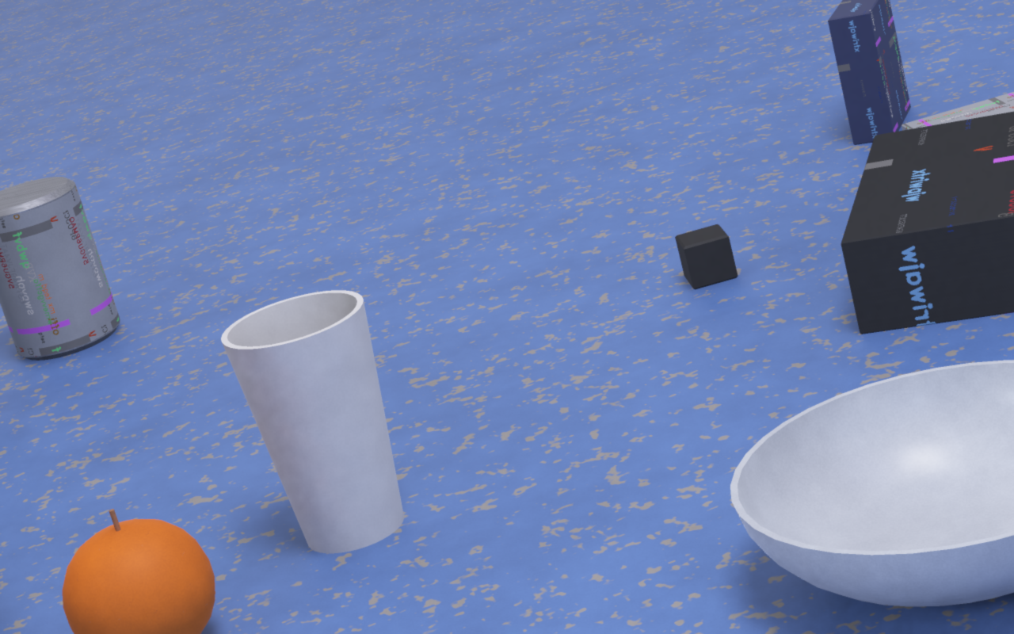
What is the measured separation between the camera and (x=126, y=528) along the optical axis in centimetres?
98.8

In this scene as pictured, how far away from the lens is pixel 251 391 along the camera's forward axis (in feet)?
3.41

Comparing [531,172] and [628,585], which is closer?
[628,585]

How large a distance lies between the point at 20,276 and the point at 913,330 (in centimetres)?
63.3

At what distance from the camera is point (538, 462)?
110.8 centimetres

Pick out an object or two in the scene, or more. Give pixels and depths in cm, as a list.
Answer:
- block (706, 256): 128.9 cm
- can (51, 272): 147.3 cm

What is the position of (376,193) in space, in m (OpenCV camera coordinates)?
(-0.101, -0.096, 1.694)

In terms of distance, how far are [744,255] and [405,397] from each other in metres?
0.23

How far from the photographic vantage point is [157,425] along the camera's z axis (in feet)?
4.30

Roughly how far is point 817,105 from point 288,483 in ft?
2.26

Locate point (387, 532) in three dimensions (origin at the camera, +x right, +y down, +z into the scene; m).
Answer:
(-0.058, 0.105, 1.068)

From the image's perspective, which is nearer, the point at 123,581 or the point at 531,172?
the point at 123,581

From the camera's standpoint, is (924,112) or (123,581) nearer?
(123,581)

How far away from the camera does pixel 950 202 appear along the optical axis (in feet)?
3.81

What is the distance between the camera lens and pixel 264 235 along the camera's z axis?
5.450ft

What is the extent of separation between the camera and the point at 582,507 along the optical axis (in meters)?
1.04

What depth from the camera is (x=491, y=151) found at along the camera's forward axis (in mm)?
1727

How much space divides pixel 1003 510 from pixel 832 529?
7.2 centimetres
